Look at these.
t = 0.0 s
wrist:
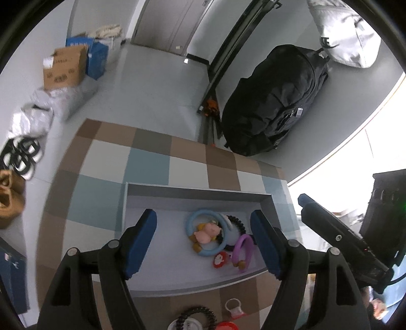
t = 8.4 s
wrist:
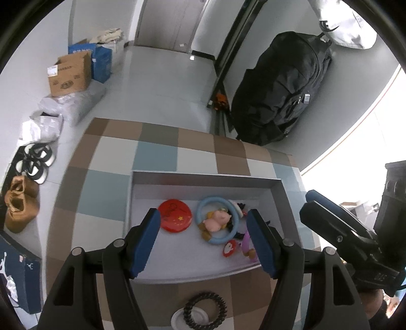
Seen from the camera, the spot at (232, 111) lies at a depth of 57.3 cm.
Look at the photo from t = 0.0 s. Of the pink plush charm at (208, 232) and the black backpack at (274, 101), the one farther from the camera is the black backpack.
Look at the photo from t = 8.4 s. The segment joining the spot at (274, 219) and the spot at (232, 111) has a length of 49.1 cm.
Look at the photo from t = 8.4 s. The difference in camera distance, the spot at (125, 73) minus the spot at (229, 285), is 89.5 cm.
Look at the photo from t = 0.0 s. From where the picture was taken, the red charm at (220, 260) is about 16.8 cm away.
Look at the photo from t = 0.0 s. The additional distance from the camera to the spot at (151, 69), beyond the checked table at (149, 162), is 100.5 cm.
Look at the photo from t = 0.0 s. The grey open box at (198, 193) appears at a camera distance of 16.1 cm.
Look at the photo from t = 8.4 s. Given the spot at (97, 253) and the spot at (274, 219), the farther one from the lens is the spot at (274, 219).
